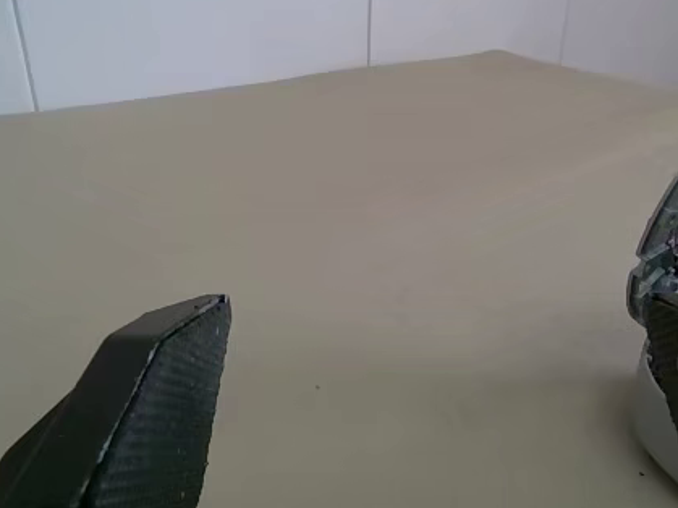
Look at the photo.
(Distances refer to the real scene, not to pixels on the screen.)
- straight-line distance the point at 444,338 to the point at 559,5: 0.747 meters
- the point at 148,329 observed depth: 0.081 meters
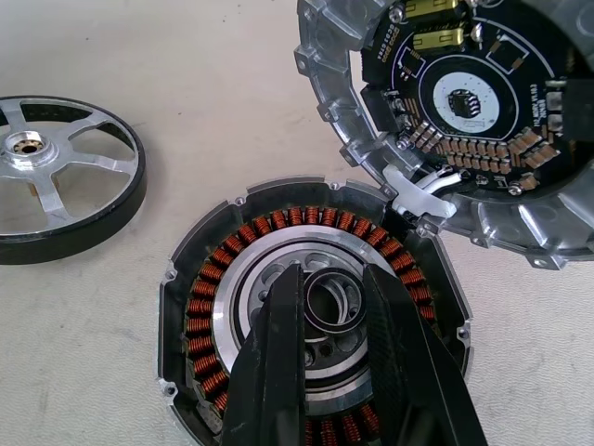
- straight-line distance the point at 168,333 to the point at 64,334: 0.054 meters
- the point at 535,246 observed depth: 0.091 meters
